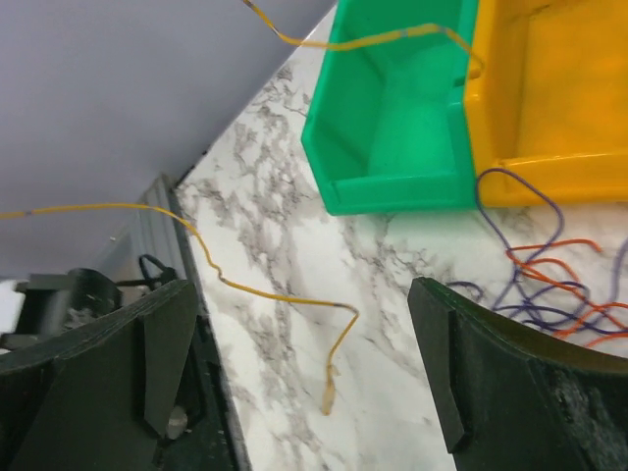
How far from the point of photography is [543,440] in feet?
0.212

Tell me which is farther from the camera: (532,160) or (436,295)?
(532,160)

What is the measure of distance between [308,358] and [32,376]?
26.1 centimetres

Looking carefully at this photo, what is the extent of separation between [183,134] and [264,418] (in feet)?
1.408

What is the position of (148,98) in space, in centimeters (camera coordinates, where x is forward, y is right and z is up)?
(52.5, -23.1, 19.1)

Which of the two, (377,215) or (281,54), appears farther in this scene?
(281,54)

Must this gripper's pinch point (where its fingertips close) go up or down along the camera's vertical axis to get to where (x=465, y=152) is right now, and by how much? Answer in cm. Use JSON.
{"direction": "up", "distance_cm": 6.9}

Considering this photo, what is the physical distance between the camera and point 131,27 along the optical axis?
0.465 meters

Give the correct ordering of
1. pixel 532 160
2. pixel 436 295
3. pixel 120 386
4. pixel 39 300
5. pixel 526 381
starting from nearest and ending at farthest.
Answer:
1. pixel 526 381
2. pixel 120 386
3. pixel 436 295
4. pixel 532 160
5. pixel 39 300

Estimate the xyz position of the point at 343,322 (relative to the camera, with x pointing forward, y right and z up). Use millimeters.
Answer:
(304, 21, -67)

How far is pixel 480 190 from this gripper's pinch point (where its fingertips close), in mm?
140

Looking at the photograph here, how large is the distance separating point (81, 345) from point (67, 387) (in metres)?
0.012

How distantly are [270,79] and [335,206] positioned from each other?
0.957 feet

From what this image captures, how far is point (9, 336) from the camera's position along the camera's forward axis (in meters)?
0.298

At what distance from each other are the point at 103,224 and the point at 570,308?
644mm

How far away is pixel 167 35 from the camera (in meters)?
0.484

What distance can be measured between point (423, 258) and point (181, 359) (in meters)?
0.196

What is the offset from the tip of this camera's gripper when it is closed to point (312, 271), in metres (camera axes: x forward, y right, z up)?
(0.193, 0.002, -0.010)

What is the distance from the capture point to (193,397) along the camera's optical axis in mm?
368

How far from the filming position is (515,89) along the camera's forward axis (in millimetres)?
256

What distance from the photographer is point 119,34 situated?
1.525ft

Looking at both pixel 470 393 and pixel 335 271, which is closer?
pixel 470 393

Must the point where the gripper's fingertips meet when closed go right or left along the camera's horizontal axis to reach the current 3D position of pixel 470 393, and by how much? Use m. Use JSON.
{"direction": "right", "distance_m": 0.044}

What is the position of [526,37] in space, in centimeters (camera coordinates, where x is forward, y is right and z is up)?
(28.2, 15.5, 14.8)

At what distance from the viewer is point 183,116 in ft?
1.834

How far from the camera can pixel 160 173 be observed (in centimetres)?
60.5

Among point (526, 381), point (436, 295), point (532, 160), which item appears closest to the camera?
point (526, 381)
